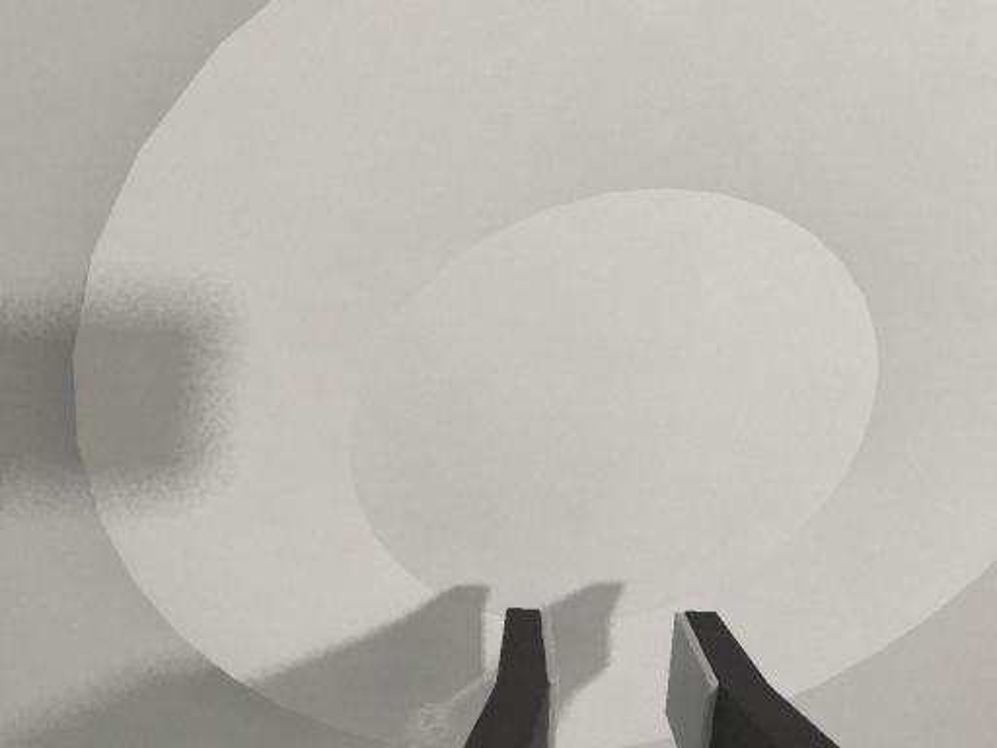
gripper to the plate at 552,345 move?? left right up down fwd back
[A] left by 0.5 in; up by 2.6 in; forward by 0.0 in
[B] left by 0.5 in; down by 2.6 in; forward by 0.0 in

A

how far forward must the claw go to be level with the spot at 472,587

0.8 in

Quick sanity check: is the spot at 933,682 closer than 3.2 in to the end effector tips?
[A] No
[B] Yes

A

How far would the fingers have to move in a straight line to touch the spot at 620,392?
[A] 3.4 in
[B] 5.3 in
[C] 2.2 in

C

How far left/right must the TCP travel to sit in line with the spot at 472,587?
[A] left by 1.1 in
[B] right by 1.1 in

A

